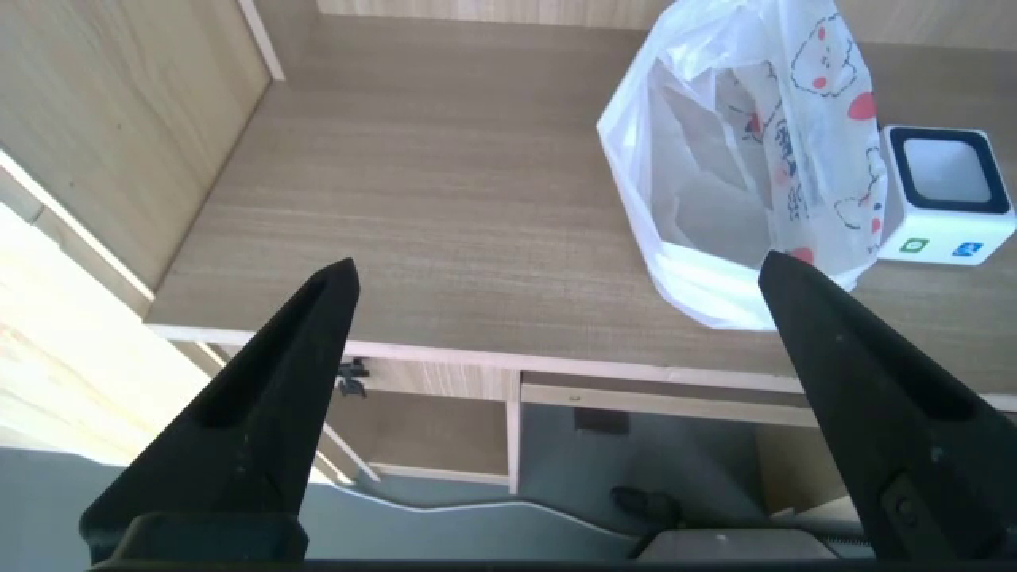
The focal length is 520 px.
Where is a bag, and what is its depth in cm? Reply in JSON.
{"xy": [747, 143], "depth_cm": 53.1}
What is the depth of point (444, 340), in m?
0.414
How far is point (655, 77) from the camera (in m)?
0.535
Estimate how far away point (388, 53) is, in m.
0.622
